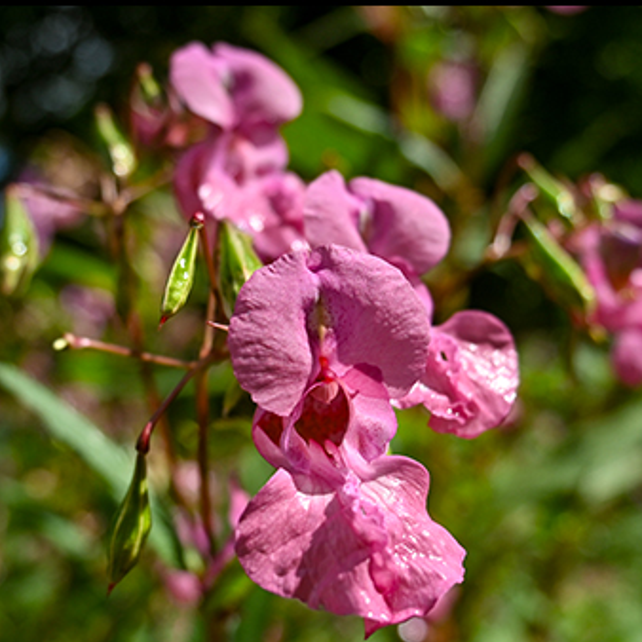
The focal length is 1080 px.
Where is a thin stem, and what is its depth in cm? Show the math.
Pixel: (120, 350)
Edge pixels: (54, 342), (190, 365)
Size in the image = sqrt((190 - 54)^2 + (365 - 342)^2) = 138 px
True size: about 1.6 cm
Distance = focal length * true size / size in the image = 1080 * 1.6 / 138 = 12.5 cm
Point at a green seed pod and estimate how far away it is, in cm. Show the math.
Pixel: (130, 527)
Edge pixels: (111, 589), (145, 456)
Size in the image = sqrt((145 - 111)^2 + (589 - 456)^2) = 137 px
True size: about 1.5 cm
Distance = focal length * true size / size in the image = 1080 * 1.5 / 137 = 11.8 cm
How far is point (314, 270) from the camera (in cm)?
11.2
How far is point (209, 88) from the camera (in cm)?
14.7
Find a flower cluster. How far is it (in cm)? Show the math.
Pixel: (337, 352)
Edge pixels: (257, 56), (405, 614)
Size in the image = sqrt((405 - 257)^2 + (614 - 56)^2) = 577 px
True size: about 6.2 cm
Distance = focal length * true size / size in the image = 1080 * 6.2 / 577 = 11.6 cm
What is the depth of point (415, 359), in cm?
11.4
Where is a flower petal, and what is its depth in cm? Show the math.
Pixel: (352, 546)
Edge pixels: (236, 532), (464, 555)
Size in the image = sqrt((464 - 236)^2 + (555 - 532)^2) = 229 px
True size: about 2.3 cm
Distance = focal length * true size / size in the image = 1080 * 2.3 / 229 = 10.8 cm
